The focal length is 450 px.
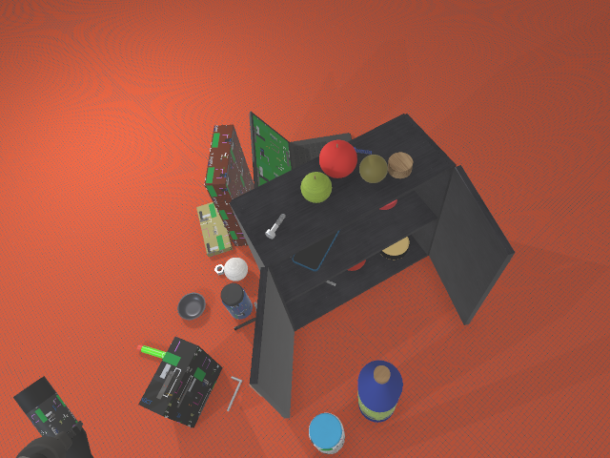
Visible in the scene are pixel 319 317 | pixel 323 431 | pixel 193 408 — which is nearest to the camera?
pixel 323 431

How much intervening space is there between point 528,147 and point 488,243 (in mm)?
702

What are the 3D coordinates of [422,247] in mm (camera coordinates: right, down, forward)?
(329, 52, 1271)

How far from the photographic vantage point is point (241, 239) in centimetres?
132.1

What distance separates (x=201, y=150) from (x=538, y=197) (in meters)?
1.081

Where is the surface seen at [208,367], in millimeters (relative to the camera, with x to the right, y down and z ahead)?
(-231, 332, 1087)

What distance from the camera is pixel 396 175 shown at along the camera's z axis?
91.5 centimetres

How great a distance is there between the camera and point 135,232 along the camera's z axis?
1.418m

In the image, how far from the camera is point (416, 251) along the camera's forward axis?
1274 mm

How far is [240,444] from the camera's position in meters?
1.082

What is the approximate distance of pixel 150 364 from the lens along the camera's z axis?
1.201 m

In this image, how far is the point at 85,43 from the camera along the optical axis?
76.03 inches

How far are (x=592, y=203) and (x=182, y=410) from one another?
1.232 m

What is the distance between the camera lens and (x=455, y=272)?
1.109 meters

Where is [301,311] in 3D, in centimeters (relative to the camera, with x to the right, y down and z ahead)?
(-0.9, 22.2, 122.1)

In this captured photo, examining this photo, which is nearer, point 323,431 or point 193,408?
point 323,431

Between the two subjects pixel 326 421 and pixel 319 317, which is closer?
pixel 326 421

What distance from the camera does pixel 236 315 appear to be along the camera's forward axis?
120.4 centimetres

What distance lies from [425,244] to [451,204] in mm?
259

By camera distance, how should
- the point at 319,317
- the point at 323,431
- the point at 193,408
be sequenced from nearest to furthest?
1. the point at 323,431
2. the point at 193,408
3. the point at 319,317

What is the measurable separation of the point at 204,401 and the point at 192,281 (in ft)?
1.115

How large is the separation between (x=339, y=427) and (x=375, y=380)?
19.6 cm
